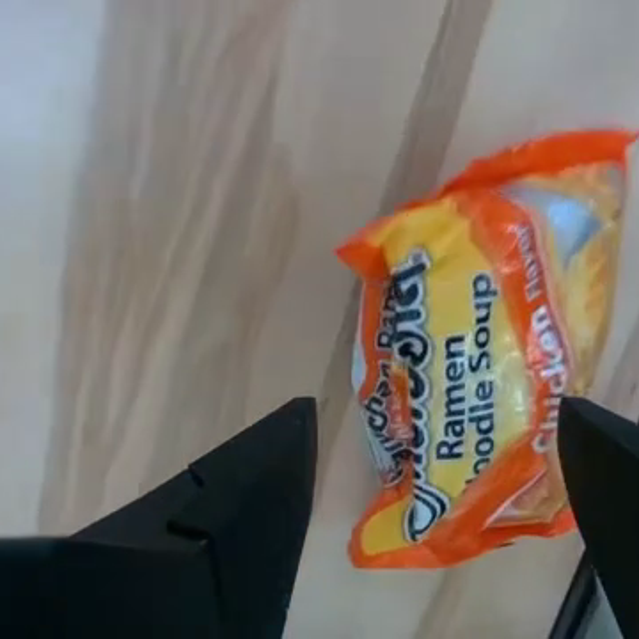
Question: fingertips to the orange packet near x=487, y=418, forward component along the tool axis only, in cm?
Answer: 5.8 centimetres

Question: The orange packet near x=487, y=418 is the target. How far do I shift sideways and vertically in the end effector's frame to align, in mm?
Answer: Right 20 millimetres and down 31 millimetres

